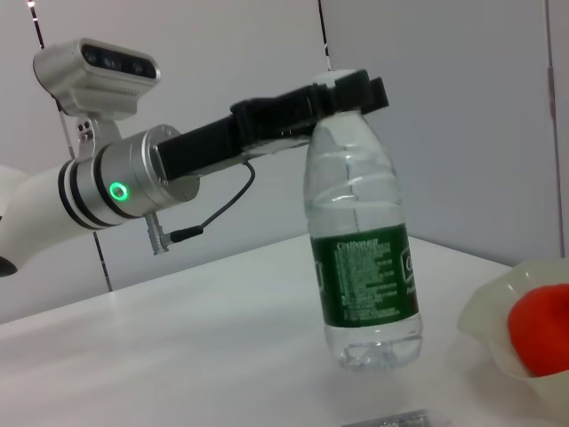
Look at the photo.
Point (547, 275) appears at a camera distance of 440 millimetres.
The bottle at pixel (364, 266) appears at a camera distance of 278 millimetres.
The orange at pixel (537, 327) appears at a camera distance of 373 millimetres.
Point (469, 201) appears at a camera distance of 649 millimetres.
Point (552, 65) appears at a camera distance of 503 millimetres.
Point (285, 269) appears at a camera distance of 724 millimetres.
